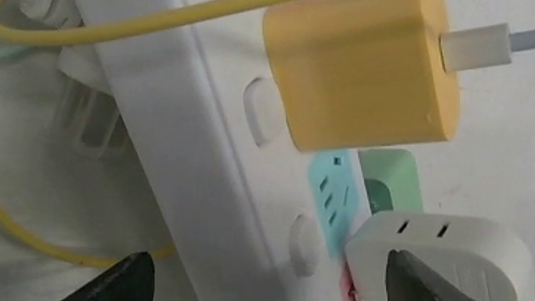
The photo shows the white plug at pixel x=481, y=258, relative to the teal plug at pixel x=389, y=170, on the right.
Answer: to be horizontally centred in the photo, the yellow plug at pixel x=357, y=61 moves left.
the white plug at pixel x=481, y=258 is the destination; in depth from the camera, the teal plug at pixel x=389, y=170 goes closer
Pushing the yellow plug at pixel x=357, y=61 to the teal plug at pixel x=389, y=170 moves it, in depth from the camera, farther
In image terms, the vertical direction the teal plug at pixel x=389, y=170 must move to reach the white plug at pixel x=481, y=258 is down.
In this shot, the vertical image direction of the yellow plug at pixel x=357, y=61 with respect to the white plug at pixel x=481, y=258 is up.
